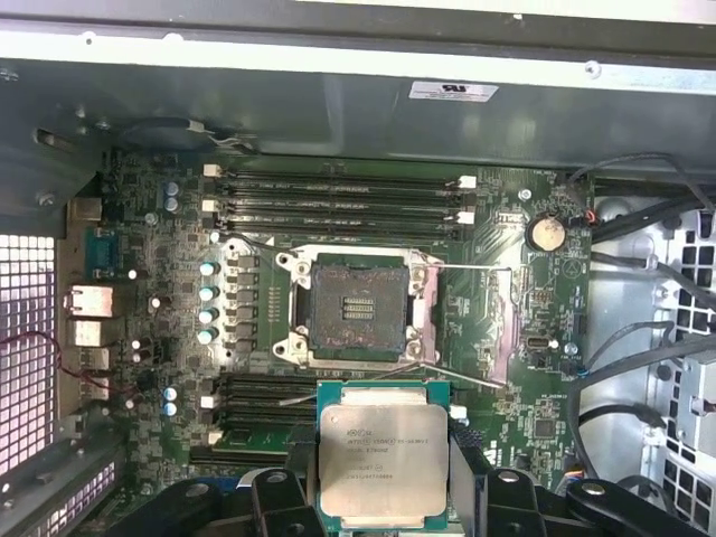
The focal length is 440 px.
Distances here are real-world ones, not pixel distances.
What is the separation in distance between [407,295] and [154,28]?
7.63 inches

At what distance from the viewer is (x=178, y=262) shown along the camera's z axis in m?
0.27

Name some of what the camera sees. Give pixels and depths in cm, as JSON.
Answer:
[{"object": "small silvery square cpu", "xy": [383, 457], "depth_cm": 14.3}, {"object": "green motherboard", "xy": [147, 235], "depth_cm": 27.3}, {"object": "bare black-framed socket", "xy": [356, 308], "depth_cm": 27.3}]

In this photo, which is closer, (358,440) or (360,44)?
(360,44)

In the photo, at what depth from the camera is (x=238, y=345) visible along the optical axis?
0.27 meters

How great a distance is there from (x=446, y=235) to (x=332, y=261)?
0.236 feet

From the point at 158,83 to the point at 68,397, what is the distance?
0.18 m

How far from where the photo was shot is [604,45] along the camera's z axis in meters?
0.12

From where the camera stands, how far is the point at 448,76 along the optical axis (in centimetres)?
12.3

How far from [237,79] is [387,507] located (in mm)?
158

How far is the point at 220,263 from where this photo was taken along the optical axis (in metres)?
0.27

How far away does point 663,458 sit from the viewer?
291 millimetres

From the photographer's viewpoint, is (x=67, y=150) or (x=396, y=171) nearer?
(x=67, y=150)

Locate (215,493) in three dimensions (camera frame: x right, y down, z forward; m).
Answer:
(-0.032, 0.050, 0.099)

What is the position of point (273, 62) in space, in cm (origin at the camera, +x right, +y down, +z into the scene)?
(-2.3, -5.8, 12.1)

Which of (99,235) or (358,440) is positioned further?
(99,235)

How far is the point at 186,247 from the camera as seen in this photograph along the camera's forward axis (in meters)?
0.27

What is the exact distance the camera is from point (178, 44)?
0.12 metres
